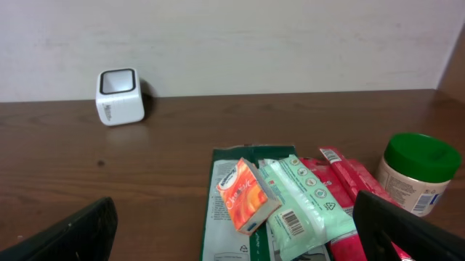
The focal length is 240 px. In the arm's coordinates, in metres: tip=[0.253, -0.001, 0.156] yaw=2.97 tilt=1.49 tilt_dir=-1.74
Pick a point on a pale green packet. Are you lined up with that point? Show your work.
Pale green packet: pixel (310, 220)
Spot straight below the gripper: below the image
Gap right in the image: about 0.076 m
Gap up in the image: about 0.098 m
Image right, in the arm's axes = (cos(yaw), sin(yaw)) = (cos(2.97), sin(2.97)) = (-0.985, 0.171)
Image up, in the arm's axes = (-sin(yaw), cos(yaw)) = (-0.171, -0.985)
Move = gap right * image right + gap up * image up = 0.076 * (-0.985, 0.171) + 0.098 * (-0.171, -0.985) = (-0.092, -0.084) m
Target = tip + move = (0.253, -0.001) + (-0.092, -0.084) = (0.161, -0.085) m
Distance to move = sqrt((-0.092)^2 + (-0.084)^2) = 0.125 m
Lined up (within 0.02 m)? 0.125 >= 0.02, so no
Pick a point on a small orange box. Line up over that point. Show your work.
Small orange box: pixel (251, 200)
Spot straight below the gripper: below the image
Gap right in the image: about 0.017 m
Gap up in the image: about 0.114 m
Image right, in the arm's axes = (cos(yaw), sin(yaw)) = (cos(2.97), sin(2.97)) = (-0.985, 0.171)
Image up, in the arm's axes = (-sin(yaw), cos(yaw)) = (-0.171, -0.985)
Move = gap right * image right + gap up * image up = 0.017 * (-0.985, 0.171) + 0.114 * (-0.171, -0.985) = (-0.036, -0.109) m
Target = tip + move = (0.253, -0.001) + (-0.036, -0.109) = (0.217, -0.110) m
Distance to move = sqrt((-0.036)^2 + (-0.109)^2) = 0.115 m
Lined up to begin with (within 0.02 m)? 0.115 >= 0.02, so no
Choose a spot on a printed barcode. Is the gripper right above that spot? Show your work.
Printed barcode: pixel (289, 217)
Spot straight below the gripper: below the image
Gap right in the image: about 0.056 m
Gap up in the image: about 0.104 m
Image right, in the arm's axes = (cos(yaw), sin(yaw)) = (cos(2.97), sin(2.97)) = (-0.985, 0.171)
Image up, in the arm's axes = (-sin(yaw), cos(yaw)) = (-0.171, -0.985)
Move = gap right * image right + gap up * image up = 0.056 * (-0.985, 0.171) + 0.104 * (-0.171, -0.985) = (-0.073, -0.093) m
Target = tip + move = (0.253, -0.001) + (-0.073, -0.093) = (0.180, -0.094) m
Distance to move = sqrt((-0.073)^2 + (-0.093)^2) = 0.118 m
Lined up (within 0.02 m)? 0.118 >= 0.02, so no
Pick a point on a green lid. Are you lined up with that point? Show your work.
Green lid: pixel (420, 156)
Spot straight below the gripper: below the image
Gap right in the image: about 0.203 m
Gap up in the image: about 0.143 m
Image right, in the arm's axes = (cos(yaw), sin(yaw)) = (cos(2.97), sin(2.97)) = (-0.985, 0.171)
Image up, in the arm's axes = (-sin(yaw), cos(yaw)) = (-0.171, -0.985)
Move = gap right * image right + gap up * image up = 0.203 * (-0.985, 0.171) + 0.143 * (-0.171, -0.985) = (-0.224, -0.106) m
Target = tip + move = (0.253, -0.001) + (-0.224, -0.106) = (0.029, -0.107) m
Distance to move = sqrt((-0.224)^2 + (-0.106)^2) = 0.248 m
Lined up (within 0.02 m)? 0.248 >= 0.02, so no
